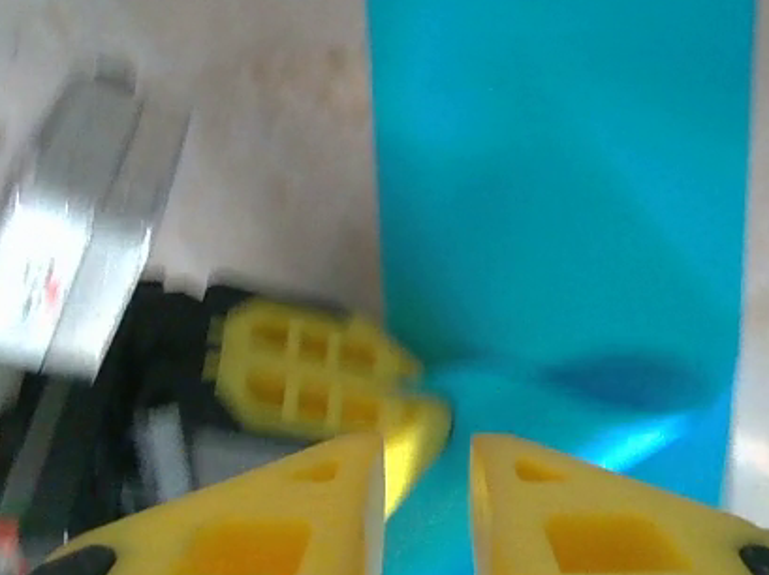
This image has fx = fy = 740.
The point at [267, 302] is 3 centimeters above the table.
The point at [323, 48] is 0 centimeters above the table.
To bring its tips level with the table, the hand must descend 8 centimeters.
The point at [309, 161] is 0 centimeters above the table.
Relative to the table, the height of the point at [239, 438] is 6 centimeters.
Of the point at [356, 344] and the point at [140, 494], the point at [356, 344] is lower.
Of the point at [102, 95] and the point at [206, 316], the point at [102, 95] is higher.
